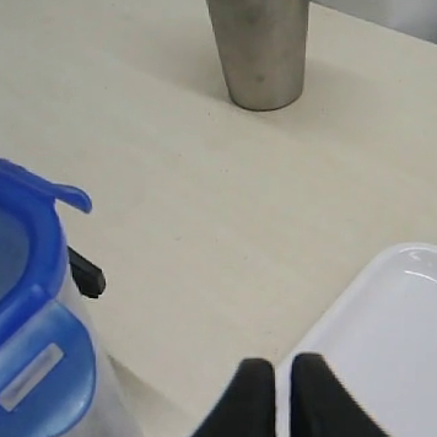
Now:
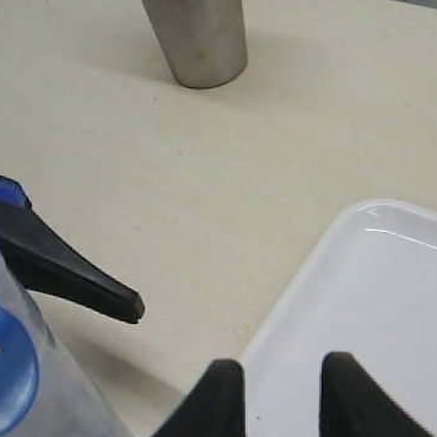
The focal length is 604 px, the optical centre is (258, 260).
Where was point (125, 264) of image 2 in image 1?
[162, 273]
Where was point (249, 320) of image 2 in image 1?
[278, 347]
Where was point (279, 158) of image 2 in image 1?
[324, 189]
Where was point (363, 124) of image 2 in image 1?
[411, 166]
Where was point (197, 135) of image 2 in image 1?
[245, 155]
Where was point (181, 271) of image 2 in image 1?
[215, 288]
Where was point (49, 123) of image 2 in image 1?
[103, 124]
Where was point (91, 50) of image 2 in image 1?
[151, 59]
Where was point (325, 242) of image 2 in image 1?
[362, 279]
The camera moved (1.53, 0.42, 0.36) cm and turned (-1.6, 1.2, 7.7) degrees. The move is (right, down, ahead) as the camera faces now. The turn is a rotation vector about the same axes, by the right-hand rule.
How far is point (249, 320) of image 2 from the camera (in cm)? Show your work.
Match in image 1: (278, 347)
Lens distortion: small
Without the rotation = (278, 347) rotated by (1.6, -1.2, -7.7) degrees = (276, 327)
Parallax in x = 276 - 249 = 27 px
Pixels from centre = 276 - 258 = 18 px
Depth = (focal length * move right - pixels from centre * move ahead) / parallax = (604 * 1.53 - 18 * 0.36) / 27 = (924.12 - 6.48) / 27 = 917.64 / 27 = 34.0 cm
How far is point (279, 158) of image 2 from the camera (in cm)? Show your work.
Match in image 1: (324, 189)
Lens distortion: small
Without the rotation = (324, 189) rotated by (1.6, -1.2, -7.7) degrees = (300, 165)
Parallax in x = 300 - 279 = 21 px
Pixels from centre = 300 - 258 = 42 px
Depth = (focal length * move right - pixels from centre * move ahead) / parallax = (604 * 1.53 - 42 * 0.36) / 21 = (924.12 - 15.12) / 21 = 909 / 21 = 43.3 cm
